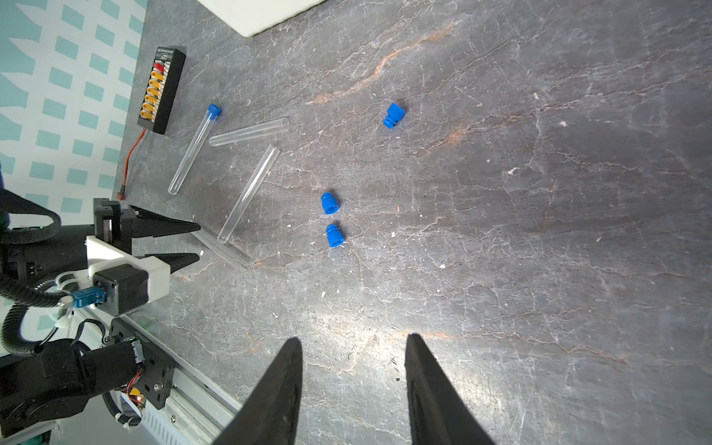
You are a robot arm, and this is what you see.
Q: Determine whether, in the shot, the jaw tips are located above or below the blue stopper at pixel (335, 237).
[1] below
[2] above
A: [1] below
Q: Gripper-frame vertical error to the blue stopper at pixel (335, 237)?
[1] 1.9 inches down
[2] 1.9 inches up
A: [1] 1.9 inches down
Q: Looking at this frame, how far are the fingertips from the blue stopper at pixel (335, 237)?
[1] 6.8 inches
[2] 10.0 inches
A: [1] 6.8 inches
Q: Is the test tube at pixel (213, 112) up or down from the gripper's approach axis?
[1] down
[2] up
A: [2] up
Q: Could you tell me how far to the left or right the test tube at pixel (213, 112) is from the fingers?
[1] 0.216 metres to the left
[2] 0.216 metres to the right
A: [1] 0.216 metres to the left
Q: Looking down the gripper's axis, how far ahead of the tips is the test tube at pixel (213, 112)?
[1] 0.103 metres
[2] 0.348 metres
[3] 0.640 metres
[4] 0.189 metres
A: [2] 0.348 metres
